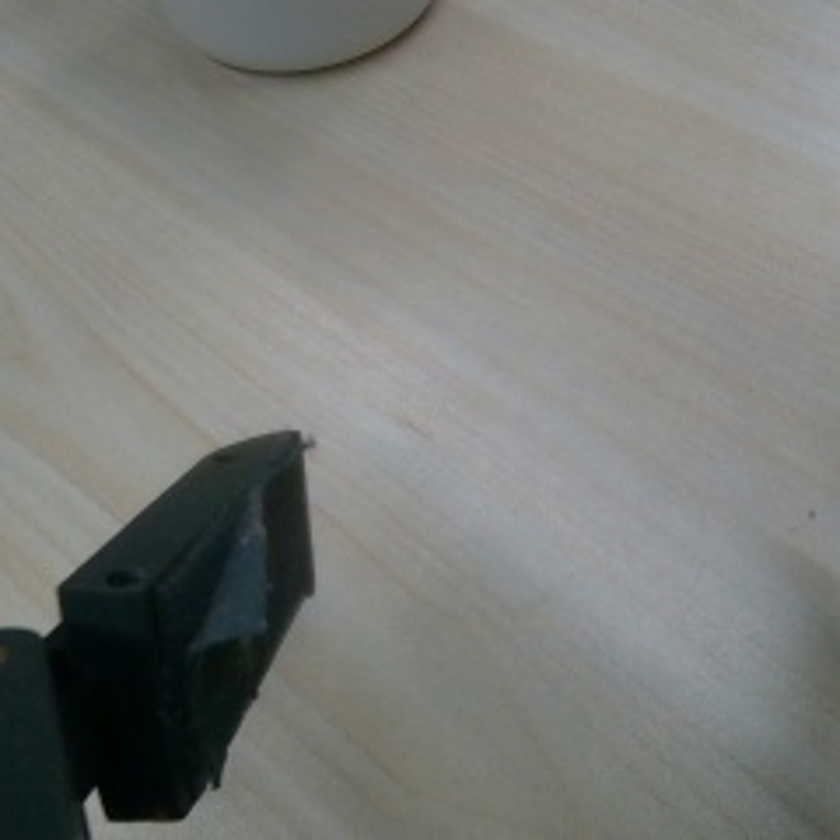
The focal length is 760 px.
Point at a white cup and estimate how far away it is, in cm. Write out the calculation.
Position in the image: (278, 36)
Endpoints: (183, 36), (393, 36)
Apparent span = 393 - 183 = 210 px
Real span ≈ 5.1 cm
Distance = focal length × real span / apparent span = 760 × 5.1 / 210 = 18.5 cm
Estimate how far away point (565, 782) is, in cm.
10.8
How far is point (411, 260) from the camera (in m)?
0.152
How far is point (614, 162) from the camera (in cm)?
16.1
